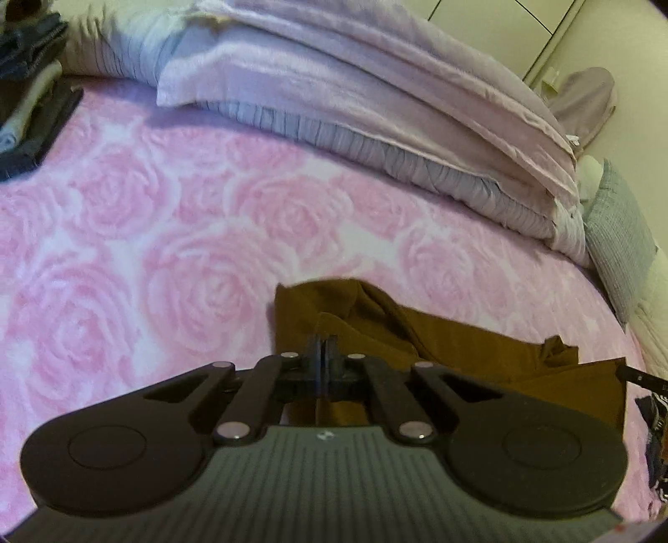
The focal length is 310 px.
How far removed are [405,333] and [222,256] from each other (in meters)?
0.17

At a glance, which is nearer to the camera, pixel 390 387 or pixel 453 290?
pixel 390 387

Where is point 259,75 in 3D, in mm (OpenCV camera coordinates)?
(-78, -245, 337)

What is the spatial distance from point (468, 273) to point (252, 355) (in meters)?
0.32

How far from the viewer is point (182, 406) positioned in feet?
0.22

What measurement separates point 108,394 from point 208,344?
0.08 metres

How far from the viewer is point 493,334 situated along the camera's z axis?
31.2 cm

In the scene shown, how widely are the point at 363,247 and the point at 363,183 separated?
126 millimetres

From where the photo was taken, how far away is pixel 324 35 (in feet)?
1.04

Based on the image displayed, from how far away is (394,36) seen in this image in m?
0.32

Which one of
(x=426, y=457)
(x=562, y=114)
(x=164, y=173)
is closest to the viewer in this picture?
(x=426, y=457)

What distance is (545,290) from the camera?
1.633 feet

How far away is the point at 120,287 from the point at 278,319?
129 mm

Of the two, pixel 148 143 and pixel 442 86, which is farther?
pixel 442 86

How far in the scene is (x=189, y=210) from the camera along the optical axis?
0.920 feet

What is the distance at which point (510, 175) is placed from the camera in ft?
1.56

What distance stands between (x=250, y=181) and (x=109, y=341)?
0.23 m

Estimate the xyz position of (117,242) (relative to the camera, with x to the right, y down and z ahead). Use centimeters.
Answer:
(-17.4, -2.3, 22.7)

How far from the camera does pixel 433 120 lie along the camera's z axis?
403 mm

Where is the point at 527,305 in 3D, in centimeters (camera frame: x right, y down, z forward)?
(33.7, 5.9, 43.4)

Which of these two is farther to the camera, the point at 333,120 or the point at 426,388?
the point at 333,120

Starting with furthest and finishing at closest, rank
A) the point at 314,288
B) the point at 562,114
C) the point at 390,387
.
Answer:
the point at 562,114 → the point at 314,288 → the point at 390,387

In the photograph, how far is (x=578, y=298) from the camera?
56.0 cm
